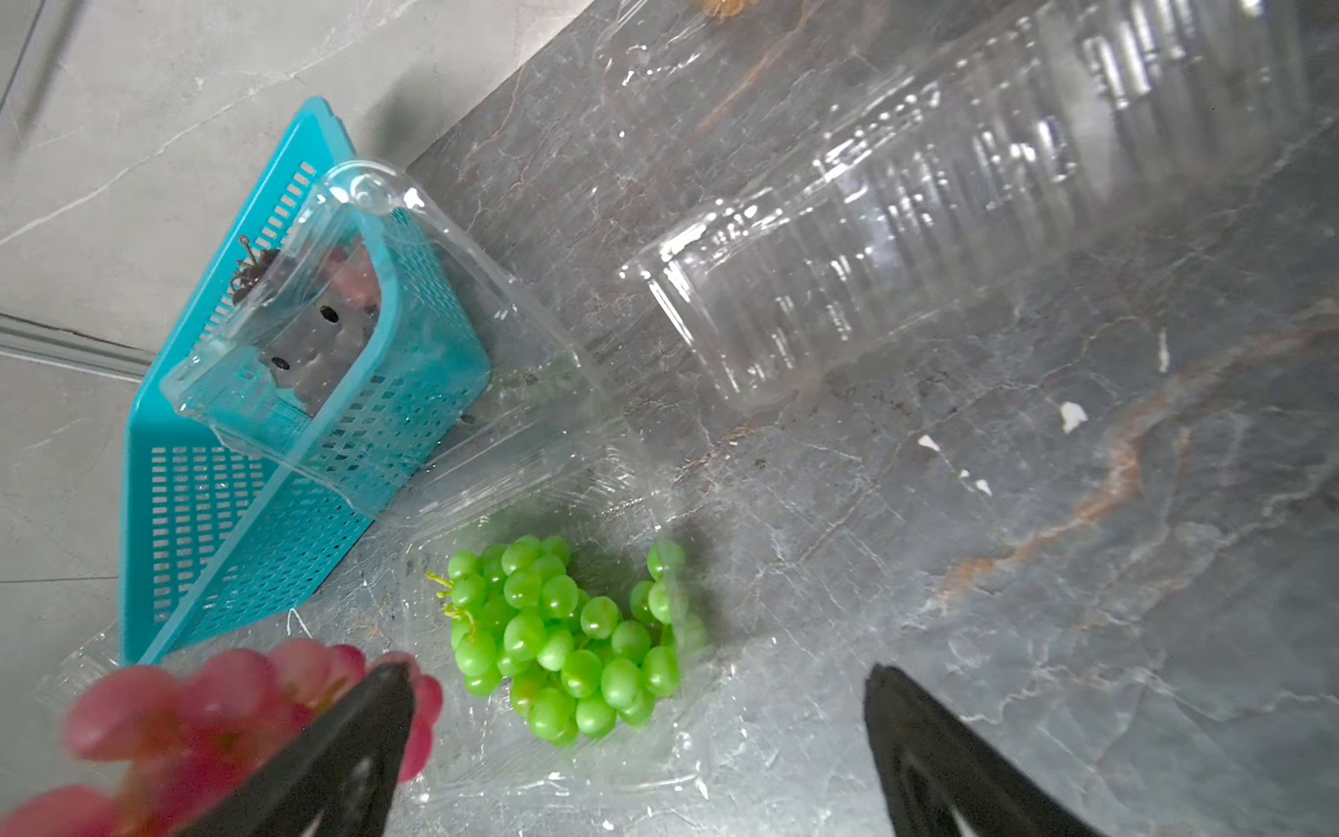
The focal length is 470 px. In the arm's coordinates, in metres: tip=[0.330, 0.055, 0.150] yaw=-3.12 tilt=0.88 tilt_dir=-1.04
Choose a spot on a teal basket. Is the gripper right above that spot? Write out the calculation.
Teal basket: pixel (239, 533)
Where the gripper would land: (803, 618)
Gap right in the picture ≈ -0.303 m
Gap up in the picture ≈ 0.035 m
Picture right, in the arm's axes = (cos(yaw), sin(yaw)) = (cos(-3.12), sin(-3.12)) = (-1.000, -0.022)
Picture up, in the arm's axes = (-sin(yaw), cos(yaw)) = (0.022, -1.000)
Move = gap right * picture right + gap up * picture up = -0.303 * (-1.000, -0.022) + 0.035 * (0.022, -1.000) = (0.304, -0.028) m
Target = tip + move = (0.330, 0.055) + (0.304, -0.028) = (0.634, 0.027) m
Length of the move = sqrt(0.304^2 + (-0.028)^2) = 0.305 m
Lined up (within 0.02 m)? 0.305 >= 0.02, so no
